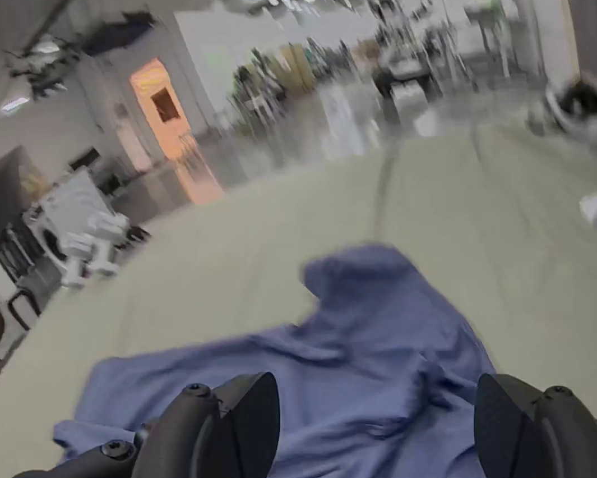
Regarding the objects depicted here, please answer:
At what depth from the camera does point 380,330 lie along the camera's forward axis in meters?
0.335

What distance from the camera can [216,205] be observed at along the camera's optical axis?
999mm

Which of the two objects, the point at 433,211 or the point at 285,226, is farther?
the point at 285,226

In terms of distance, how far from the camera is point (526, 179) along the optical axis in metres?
0.445

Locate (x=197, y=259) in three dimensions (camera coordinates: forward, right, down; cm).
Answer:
(72.1, -23.6, 4.5)

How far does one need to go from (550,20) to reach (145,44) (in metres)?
7.821

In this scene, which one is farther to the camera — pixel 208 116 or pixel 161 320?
pixel 208 116

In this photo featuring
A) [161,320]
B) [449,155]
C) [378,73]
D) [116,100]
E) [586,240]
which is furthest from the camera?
[116,100]

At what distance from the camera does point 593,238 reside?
11.23 inches

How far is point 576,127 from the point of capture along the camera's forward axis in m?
0.435

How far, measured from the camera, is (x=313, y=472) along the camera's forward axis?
0.802 ft

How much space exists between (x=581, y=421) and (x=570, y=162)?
23.46 inches

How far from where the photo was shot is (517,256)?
33.3 cm

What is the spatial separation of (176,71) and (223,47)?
1.188 m

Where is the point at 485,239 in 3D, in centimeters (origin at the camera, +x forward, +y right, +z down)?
(38.3, 25.3, 0.0)

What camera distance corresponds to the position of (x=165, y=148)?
7295mm

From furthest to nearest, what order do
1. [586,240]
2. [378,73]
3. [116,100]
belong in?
[116,100]
[378,73]
[586,240]

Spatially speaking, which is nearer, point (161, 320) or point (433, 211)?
point (433, 211)

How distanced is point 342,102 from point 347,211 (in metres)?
4.505

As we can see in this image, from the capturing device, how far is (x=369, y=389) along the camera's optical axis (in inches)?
11.47

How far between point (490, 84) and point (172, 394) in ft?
12.779

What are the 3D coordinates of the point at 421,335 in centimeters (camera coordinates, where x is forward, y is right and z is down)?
(30.8, 12.7, 10.3)

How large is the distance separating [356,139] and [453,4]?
3812mm
